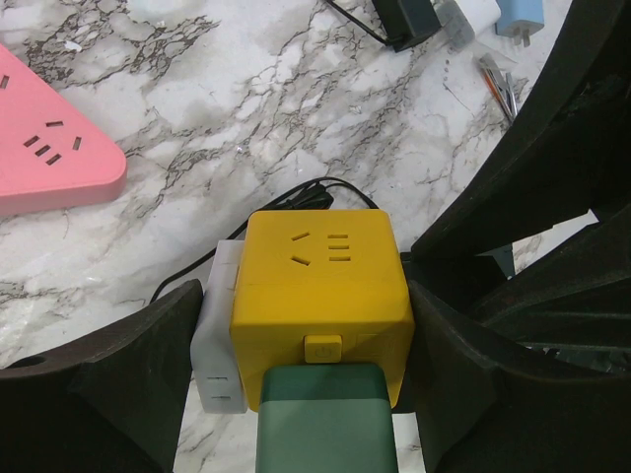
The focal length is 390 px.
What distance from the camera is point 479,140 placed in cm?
35.6

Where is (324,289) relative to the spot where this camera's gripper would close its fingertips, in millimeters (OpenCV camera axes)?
(9, -3, -22)

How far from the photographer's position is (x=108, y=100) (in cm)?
23.6

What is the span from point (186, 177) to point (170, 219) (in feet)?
0.10

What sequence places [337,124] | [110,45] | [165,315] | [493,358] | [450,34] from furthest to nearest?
[450,34] > [337,124] > [110,45] > [165,315] > [493,358]

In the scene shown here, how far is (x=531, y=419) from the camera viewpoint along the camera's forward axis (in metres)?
0.06

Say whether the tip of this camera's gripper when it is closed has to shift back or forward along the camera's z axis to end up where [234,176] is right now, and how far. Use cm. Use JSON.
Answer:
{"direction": "forward", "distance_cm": 11.5}

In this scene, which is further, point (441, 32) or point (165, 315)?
point (441, 32)

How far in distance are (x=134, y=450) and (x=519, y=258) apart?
0.36 meters

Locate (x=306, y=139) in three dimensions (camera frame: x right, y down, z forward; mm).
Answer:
(-9, -76, 287)

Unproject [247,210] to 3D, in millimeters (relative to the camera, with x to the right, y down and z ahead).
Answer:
(-49, -21, 266)

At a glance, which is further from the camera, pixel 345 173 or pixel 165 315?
pixel 345 173

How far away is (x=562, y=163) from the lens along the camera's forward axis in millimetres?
136

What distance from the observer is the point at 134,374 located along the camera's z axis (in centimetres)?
9.1

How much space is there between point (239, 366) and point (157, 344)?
0.03 metres

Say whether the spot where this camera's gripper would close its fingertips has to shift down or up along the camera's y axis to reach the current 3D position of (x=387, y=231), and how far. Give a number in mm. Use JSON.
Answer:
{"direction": "up", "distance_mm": 23}

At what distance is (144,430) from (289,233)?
81 millimetres

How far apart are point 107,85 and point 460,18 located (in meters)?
0.28

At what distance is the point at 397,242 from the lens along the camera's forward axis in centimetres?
31.3

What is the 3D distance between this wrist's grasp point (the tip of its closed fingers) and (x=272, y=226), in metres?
0.03

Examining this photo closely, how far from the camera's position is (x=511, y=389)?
2.47 inches

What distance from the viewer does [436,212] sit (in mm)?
331

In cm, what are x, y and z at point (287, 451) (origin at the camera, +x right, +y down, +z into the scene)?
(-0.9, 5.8, 10.6)

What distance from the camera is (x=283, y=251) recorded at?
14.1 cm

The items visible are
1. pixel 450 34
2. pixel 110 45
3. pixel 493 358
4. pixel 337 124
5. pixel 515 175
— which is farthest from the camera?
pixel 450 34

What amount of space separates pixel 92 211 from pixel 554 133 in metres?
0.24

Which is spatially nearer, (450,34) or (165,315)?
(165,315)
